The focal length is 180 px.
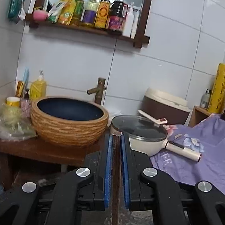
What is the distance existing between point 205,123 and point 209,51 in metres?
0.564

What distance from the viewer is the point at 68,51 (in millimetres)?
999

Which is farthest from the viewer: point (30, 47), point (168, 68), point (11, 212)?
point (168, 68)

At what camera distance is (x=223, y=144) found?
851 millimetres

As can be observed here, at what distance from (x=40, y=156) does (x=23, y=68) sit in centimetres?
60.8

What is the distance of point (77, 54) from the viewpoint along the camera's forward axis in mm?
1013

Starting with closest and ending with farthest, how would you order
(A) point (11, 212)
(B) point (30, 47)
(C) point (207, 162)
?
1. (A) point (11, 212)
2. (C) point (207, 162)
3. (B) point (30, 47)

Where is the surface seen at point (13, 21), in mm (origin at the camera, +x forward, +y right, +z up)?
(676, -493, 430)

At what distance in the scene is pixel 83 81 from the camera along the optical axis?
3.522ft

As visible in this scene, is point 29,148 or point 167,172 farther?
point 167,172

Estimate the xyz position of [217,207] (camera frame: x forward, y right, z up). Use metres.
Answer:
(0.054, 0.042, -0.040)

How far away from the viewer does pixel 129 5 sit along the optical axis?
87.9 cm

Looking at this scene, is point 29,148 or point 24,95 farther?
point 24,95

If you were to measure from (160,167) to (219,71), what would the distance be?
0.791 m

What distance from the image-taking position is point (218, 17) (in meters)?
1.060

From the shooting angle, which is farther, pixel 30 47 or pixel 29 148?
pixel 30 47

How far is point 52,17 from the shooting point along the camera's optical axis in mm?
829

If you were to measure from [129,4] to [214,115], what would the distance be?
0.893 m

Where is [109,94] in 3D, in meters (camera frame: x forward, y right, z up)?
(1.129, -0.016, 0.113)

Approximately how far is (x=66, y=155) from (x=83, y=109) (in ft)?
1.122

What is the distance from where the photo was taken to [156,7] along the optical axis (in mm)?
985

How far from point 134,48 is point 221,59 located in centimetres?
75.2

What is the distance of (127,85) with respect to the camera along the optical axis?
112.9cm
